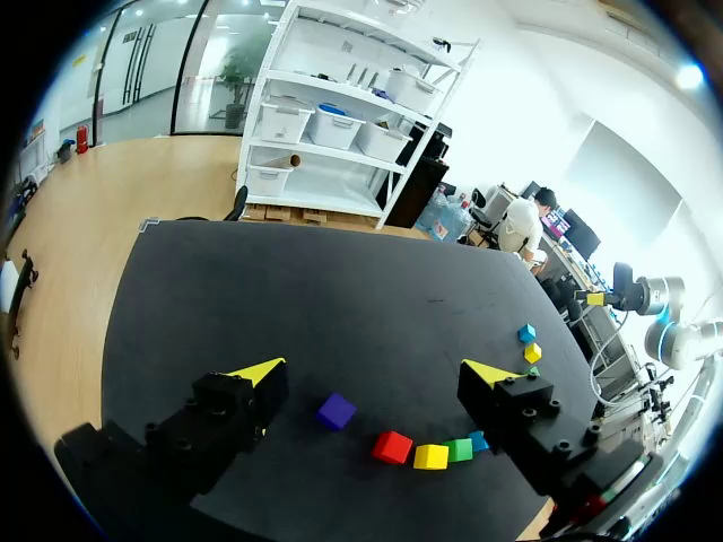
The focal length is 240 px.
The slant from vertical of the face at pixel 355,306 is 90°.
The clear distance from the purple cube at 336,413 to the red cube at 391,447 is 4 cm.
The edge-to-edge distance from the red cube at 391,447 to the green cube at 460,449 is 6 cm.
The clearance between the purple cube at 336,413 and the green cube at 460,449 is 13 cm.
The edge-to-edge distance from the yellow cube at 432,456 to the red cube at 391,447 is 2 cm.
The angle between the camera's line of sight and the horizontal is 41°.
